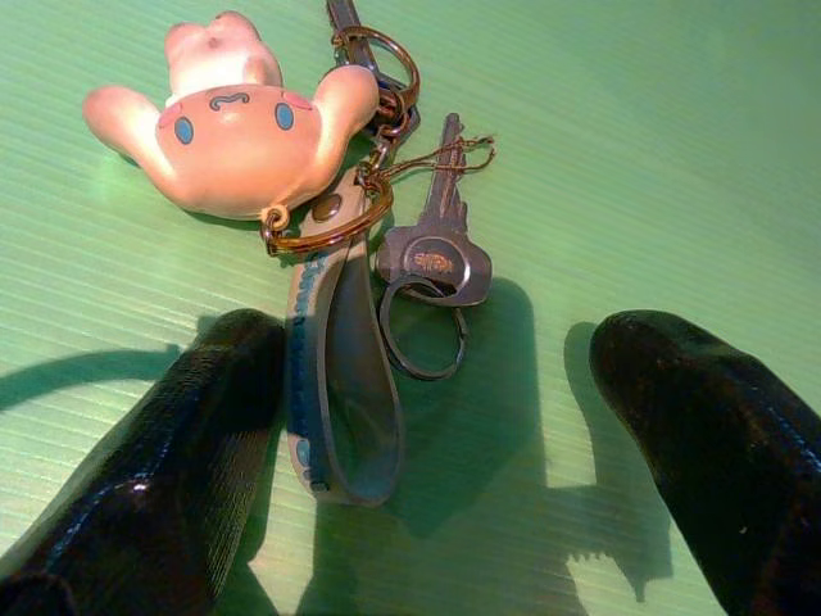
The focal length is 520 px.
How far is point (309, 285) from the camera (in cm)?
10.0
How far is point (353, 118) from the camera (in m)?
0.11
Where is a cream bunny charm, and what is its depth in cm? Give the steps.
Location: (237, 148)
Edges: (171, 199), (267, 47)
Span in pixels = sqrt((267 - 171)^2 + (199 - 47)^2) = 180 px
Physical span: about 3.7 cm
Distance from the camera = focal length * physical span / span in pixels = 520 * 3.7 / 180 = 10.7 cm
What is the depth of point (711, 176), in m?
0.16
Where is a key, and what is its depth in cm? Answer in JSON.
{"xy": [434, 249], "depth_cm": 11.8}
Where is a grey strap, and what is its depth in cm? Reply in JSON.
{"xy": [347, 430], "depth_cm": 9.6}
